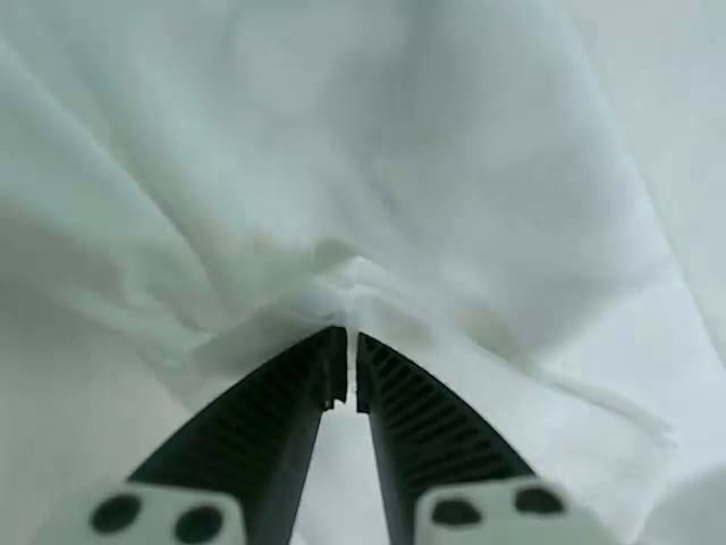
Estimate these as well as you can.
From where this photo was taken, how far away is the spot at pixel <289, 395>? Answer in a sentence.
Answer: The camera is 4 in from the spot at pixel <289, 395>.
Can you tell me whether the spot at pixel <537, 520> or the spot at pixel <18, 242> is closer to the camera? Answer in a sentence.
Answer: The spot at pixel <537, 520> is the nearer one.
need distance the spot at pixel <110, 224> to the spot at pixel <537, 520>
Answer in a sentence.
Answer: It comes to 4 in.
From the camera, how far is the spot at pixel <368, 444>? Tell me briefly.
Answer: Roughly 6 in from the viewpoint.
